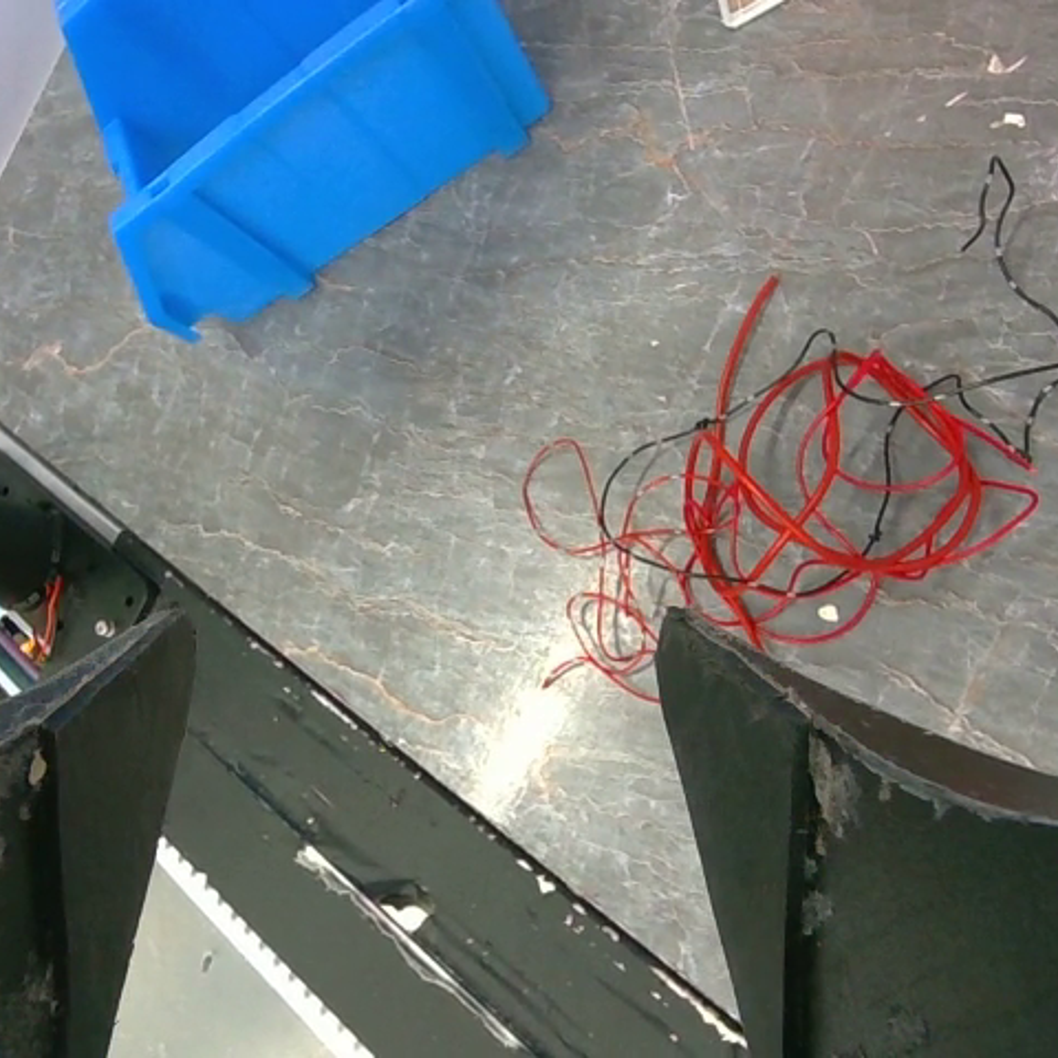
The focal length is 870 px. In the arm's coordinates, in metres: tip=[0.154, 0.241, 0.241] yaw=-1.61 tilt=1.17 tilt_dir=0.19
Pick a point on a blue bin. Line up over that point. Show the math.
Blue bin: pixel (274, 131)
Going straight down, the gripper lands at: (691, 688)
Offset right in the picture: about -0.136 m
Offset up in the picture: about 0.238 m
Picture right, in the arm's axes = (cos(yaw), sin(yaw)) = (cos(-1.61), sin(-1.61)) = (-0.039, -0.999)
Picture up, in the arm's axes = (-sin(yaw), cos(yaw)) = (0.999, -0.039)
Move = offset right * picture right + offset up * picture up = -0.136 * (-0.039, -0.999) + 0.238 * (0.999, -0.039) = (0.243, 0.127) m
New position = tip + move = (0.154, 0.241) + (0.243, 0.127) = (0.397, 0.368) m
Length of the move = sqrt(0.243^2 + 0.127^2) = 0.274 m
Lined up before moving (within 0.02 m)? 0.274 >= 0.02, so no
